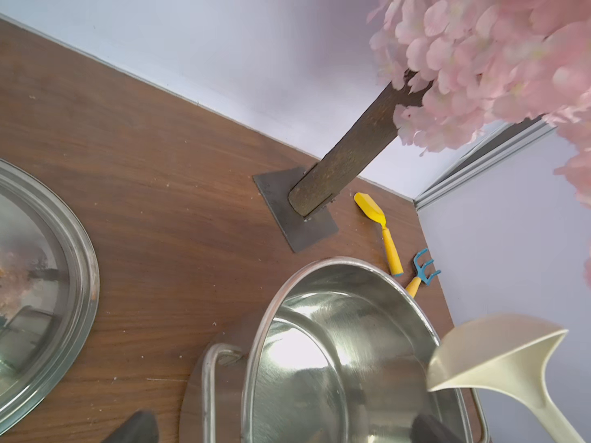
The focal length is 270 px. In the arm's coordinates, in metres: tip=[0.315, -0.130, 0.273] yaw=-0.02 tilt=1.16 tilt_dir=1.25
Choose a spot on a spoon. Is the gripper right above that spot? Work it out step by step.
Spoon: pixel (498, 357)
Where the gripper would land: (199, 427)
Offset right in the image ≈ 0.175 m
Offset up in the image ≈ 0.040 m
Image right, in the arm's axes = (cos(yaw), sin(yaw)) = (cos(-0.02), sin(-0.02)) = (1.000, -0.020)
Image up, in the arm's axes = (-sin(yaw), cos(yaw)) = (0.020, 1.000)
Move = offset right * image right + offset up * image up = 0.175 * (1.000, -0.020) + 0.040 * (0.020, 1.000) = (0.176, 0.037) m
New position = tip + move = (0.315, -0.130) + (0.176, 0.037) = (0.491, -0.093) m
Length of the move = sqrt(0.176^2 + 0.037^2) = 0.180 m
Lined up (within 0.02 m)? 0.180 >= 0.02, so no
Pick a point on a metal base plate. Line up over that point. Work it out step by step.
Metal base plate: pixel (306, 232)
Where the gripper would land: (199, 427)
Offset right in the image ≈ 0.201 m
Offset up in the image ≈ 0.307 m
Image right, in the arm's axes = (cos(yaw), sin(yaw)) = (cos(-0.02), sin(-0.02)) = (1.000, -0.020)
Image up, in the arm's axes = (-sin(yaw), cos(yaw)) = (0.020, 1.000)
Move = offset right * image right + offset up * image up = 0.201 * (1.000, -0.020) + 0.307 * (0.020, 1.000) = (0.207, 0.303) m
New position = tip + move = (0.315, -0.130) + (0.207, 0.303) = (0.522, 0.173) m
Length of the move = sqrt(0.207^2 + 0.303^2) = 0.367 m
Lined up to begin with (within 0.02 m)? 0.367 >= 0.02, so no
